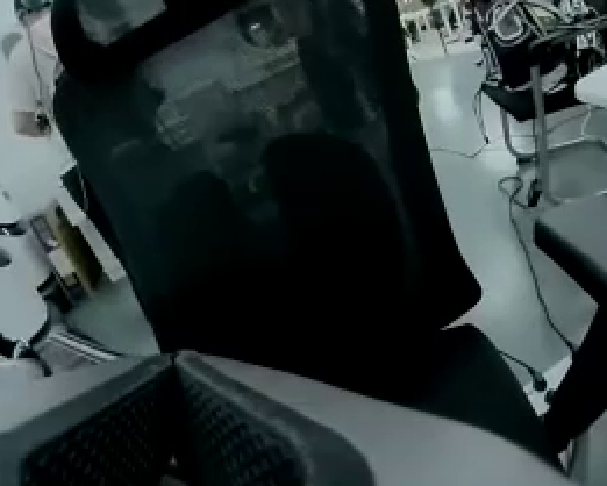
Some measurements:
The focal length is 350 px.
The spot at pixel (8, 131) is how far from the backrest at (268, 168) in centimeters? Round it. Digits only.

229

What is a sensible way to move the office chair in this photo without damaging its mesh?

Push or pull it by its solid frame rather than pressing on the mesh.

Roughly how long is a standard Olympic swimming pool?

50 metres

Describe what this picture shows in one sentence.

A dark mesh-backed office chair fills the middle of a tilted view of a cluttered room, with cables on the pale floor, a person partly visible at the left, and dark textured gripper fingers at the bottom.

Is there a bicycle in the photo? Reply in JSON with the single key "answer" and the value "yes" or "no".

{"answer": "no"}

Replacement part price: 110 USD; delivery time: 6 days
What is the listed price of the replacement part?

110 USD

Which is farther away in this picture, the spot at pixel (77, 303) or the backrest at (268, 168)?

spot at pixel (77, 303)

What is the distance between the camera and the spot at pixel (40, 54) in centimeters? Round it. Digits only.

82

